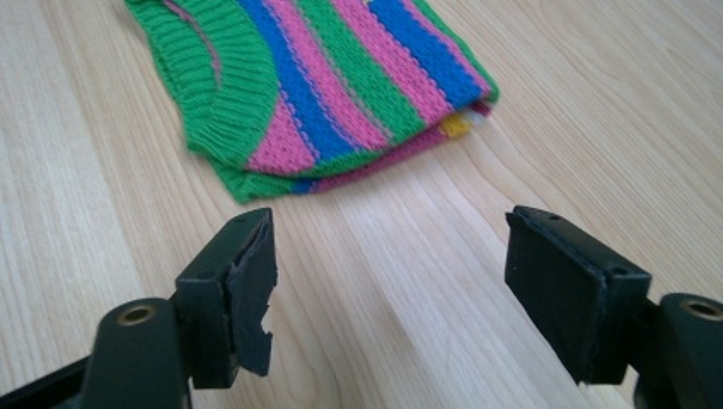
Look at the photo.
The surface at (618, 161) or the striped garment at (341, 94): which one is farther away from the camera? The surface at (618, 161) is further.
How far is the surface at (171, 33) from where the picture was taken? Maybe 0.170 metres.
At what distance from the camera does the surface at (514, 184) appear? About 0.174 metres.
Estimate the distance between the camera and the surface at (353, 299). 0.140 metres, roughly.
In terms of depth, which comes first from the camera: the surface at (502, 196) or the surface at (590, 121)? The closer one is the surface at (502, 196).
The surface at (604, 126) — depth? Maybe 0.202 metres.
